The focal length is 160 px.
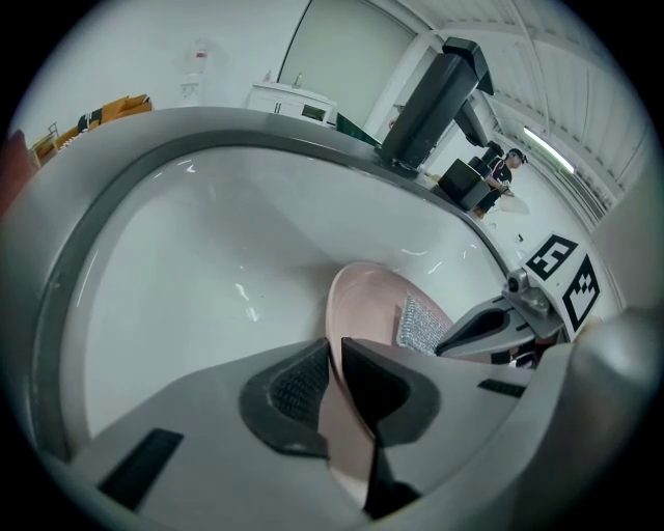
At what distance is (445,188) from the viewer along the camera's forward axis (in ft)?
0.801

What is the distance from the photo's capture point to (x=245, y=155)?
8.5 centimetres

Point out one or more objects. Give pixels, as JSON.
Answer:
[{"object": "silver mesh scrubber", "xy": [420, 325]}, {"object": "pink plate", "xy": [363, 300]}, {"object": "white sink", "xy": [187, 271]}, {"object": "black faucet", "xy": [426, 103]}]

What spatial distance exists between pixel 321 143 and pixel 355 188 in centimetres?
5.0

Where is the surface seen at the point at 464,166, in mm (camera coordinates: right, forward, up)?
(240, 208, 181)

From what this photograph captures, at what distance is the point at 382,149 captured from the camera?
0.163 meters

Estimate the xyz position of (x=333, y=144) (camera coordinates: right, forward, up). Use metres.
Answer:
(0.000, 0.114, 0.102)

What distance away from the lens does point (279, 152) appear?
96mm

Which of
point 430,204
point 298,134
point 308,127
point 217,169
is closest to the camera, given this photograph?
point 217,169

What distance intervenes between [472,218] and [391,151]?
0.748ft

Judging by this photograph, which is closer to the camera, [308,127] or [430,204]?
[308,127]

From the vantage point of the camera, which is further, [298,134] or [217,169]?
[298,134]

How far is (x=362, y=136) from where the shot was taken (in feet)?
5.476

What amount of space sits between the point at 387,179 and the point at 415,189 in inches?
1.69

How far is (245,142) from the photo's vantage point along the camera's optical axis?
0.081 metres

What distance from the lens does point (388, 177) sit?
5.49 inches

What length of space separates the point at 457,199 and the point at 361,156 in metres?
0.228

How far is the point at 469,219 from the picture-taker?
233 mm
